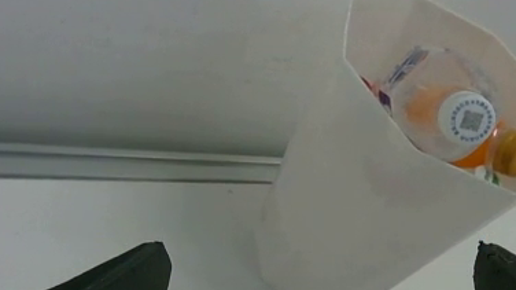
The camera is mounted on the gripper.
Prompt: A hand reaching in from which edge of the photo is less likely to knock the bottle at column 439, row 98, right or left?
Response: Left

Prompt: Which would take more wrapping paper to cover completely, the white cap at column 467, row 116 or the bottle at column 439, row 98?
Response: The bottle

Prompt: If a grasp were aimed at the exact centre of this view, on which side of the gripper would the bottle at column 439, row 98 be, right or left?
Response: Right

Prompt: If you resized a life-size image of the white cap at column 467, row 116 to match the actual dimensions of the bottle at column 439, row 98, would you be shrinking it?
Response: No

